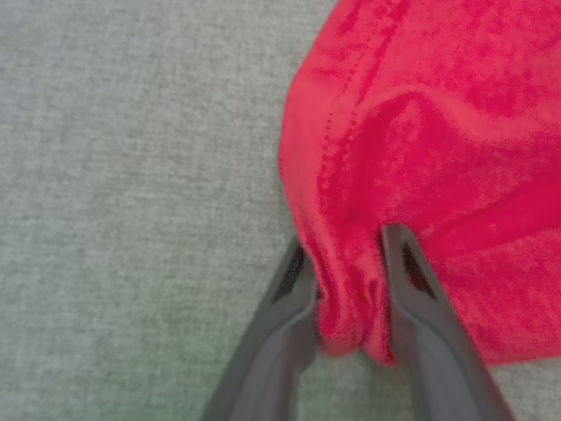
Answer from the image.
**Tell me how far into the scene the spot at pixel x=343, y=132 sits, measured from the camera. (in cm) Number only.**
9.7

**Need depth of the spot at pixel x=392, y=399 from the camera. (in cm) Number only.**
8.7

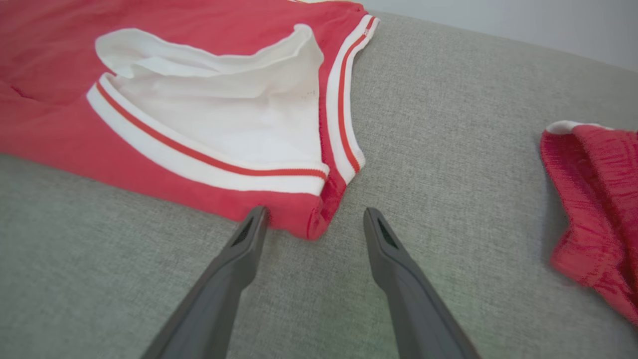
**Tell me how far into the scene the spot at pixel x=512, y=269 sits, measured from the camera. (in cm) Number only.**
12.6

**Need depth of the spot at pixel x=189, y=79 from the camera. (in cm) Number only.**
14.6

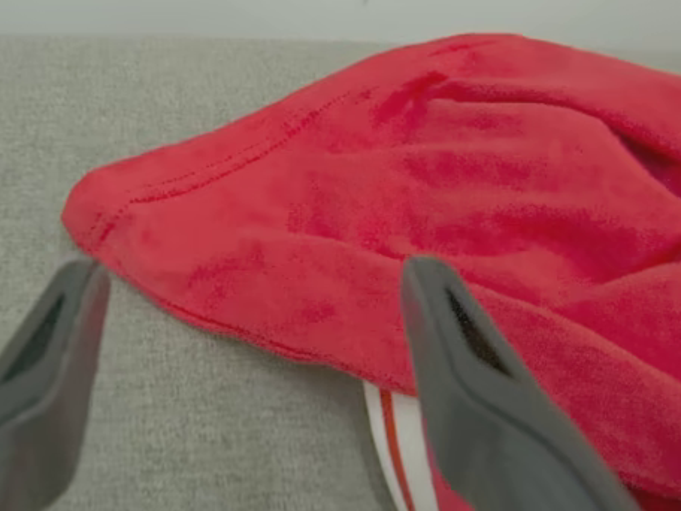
**Tell me how far into the scene the spot at pixel x=344, y=247 sits, measured from the camera. (in cm) Number only.**
20.2

**Need depth of the spot at pixel x=671, y=414 from the camera. (in cm) Number only.**
15.8

